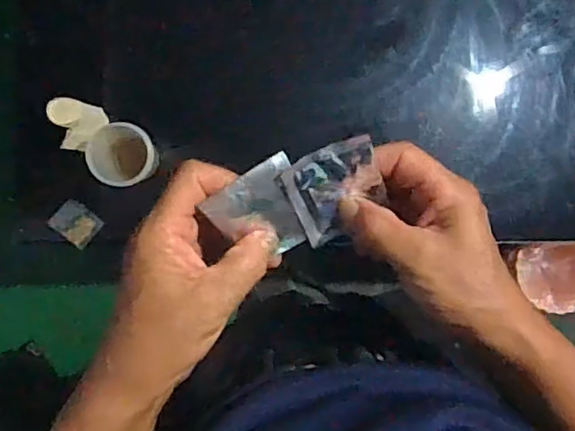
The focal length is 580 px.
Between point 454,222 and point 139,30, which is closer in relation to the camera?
point 454,222

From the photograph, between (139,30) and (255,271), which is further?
(139,30)

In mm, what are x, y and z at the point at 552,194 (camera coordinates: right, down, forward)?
(519, -41, 1094)

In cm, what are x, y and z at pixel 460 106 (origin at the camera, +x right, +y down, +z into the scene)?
(32.9, -20.7, 106.4)

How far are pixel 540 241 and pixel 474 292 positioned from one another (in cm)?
89.0

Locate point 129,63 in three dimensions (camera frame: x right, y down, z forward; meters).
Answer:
(-0.272, -0.269, 1.036)

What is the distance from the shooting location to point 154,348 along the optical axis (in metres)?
0.332

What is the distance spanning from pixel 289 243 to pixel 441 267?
10.0 cm

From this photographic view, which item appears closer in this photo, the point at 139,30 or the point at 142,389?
the point at 142,389

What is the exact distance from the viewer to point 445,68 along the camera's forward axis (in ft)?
3.470

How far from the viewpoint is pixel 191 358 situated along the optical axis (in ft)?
1.108

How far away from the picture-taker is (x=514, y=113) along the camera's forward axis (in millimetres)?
1052

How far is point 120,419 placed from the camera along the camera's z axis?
339 mm

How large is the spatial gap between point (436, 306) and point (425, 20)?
0.838 metres

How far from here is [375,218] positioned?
1.136ft

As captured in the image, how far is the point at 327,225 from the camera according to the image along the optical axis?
374mm

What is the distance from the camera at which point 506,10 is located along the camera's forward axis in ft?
3.415

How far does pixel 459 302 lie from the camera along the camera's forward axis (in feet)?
1.091

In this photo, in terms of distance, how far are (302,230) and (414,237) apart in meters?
0.075

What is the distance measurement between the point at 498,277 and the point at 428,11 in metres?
0.827

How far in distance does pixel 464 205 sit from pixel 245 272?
135mm
